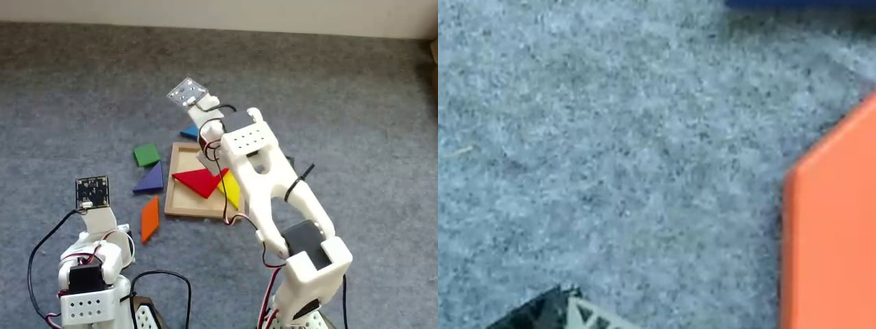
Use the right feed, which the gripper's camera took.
Input: please estimate depth for the orange parallelogram near (x=859, y=244)
Output: Around 0.129 m.
Input: the depth at the spot at pixel (x=851, y=30)?
Output: Estimated at 0.144 m.
Input: Please estimate how far the spot at pixel (x=539, y=138) lies from the orange parallelogram near (x=859, y=244).
Output: Best guess: 0.062 m.
Input: Estimate the camera's range to the spot at pixel (x=849, y=310).
Output: Maybe 0.128 m.
Input: What is the direct line distance between the spot at pixel (x=497, y=129) and the spot at pixel (x=843, y=84)?
Output: The distance is about 0.067 m.
Input: Range to the spot at pixel (x=570, y=222)?
Output: Estimated at 0.134 m.
